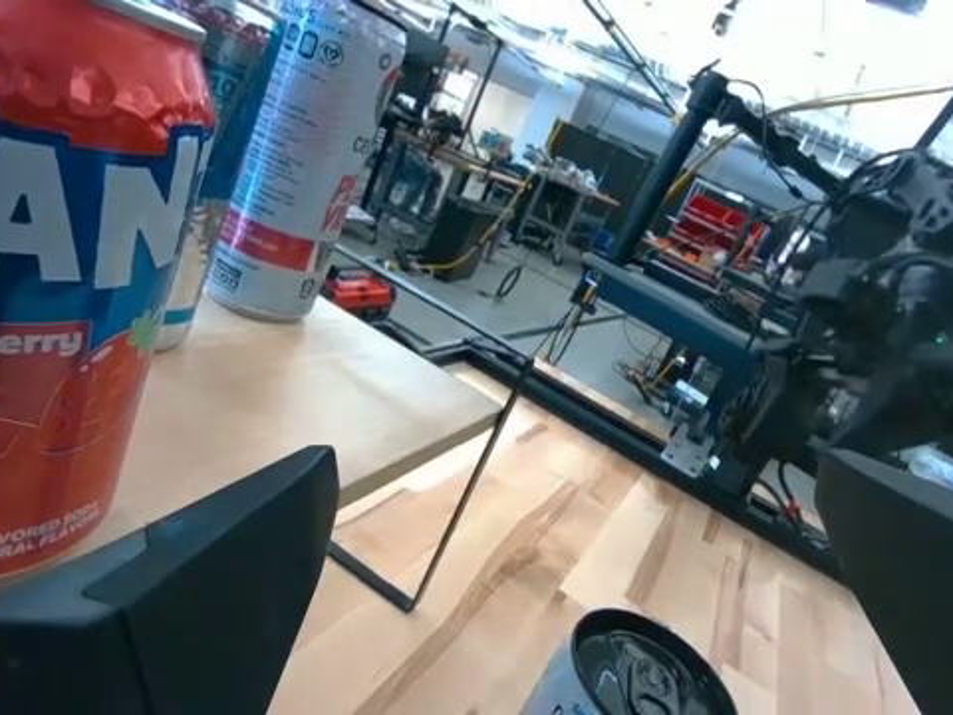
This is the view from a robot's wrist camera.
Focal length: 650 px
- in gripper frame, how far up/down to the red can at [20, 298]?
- up 1.1in
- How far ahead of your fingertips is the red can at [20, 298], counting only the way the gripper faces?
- 0.5in
